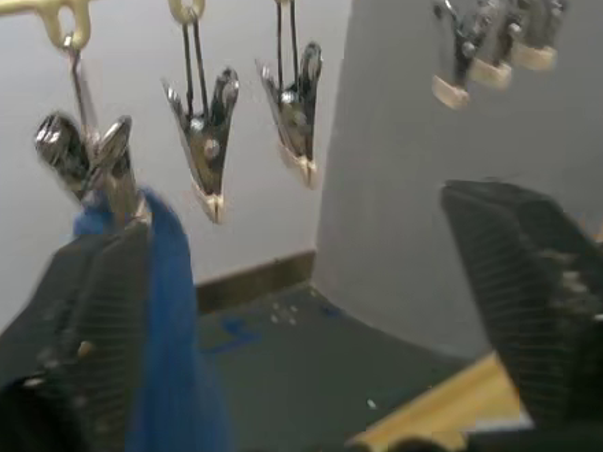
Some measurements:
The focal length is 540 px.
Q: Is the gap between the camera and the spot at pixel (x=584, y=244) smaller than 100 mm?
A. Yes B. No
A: A
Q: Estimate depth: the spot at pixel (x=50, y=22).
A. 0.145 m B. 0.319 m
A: A
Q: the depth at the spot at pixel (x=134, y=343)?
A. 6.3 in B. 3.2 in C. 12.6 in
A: B
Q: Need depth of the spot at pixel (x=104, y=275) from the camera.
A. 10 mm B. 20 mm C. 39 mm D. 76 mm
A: D
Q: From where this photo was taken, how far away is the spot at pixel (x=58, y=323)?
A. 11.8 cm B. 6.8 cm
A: B
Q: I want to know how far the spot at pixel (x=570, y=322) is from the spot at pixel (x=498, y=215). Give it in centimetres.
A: 2.0 cm.
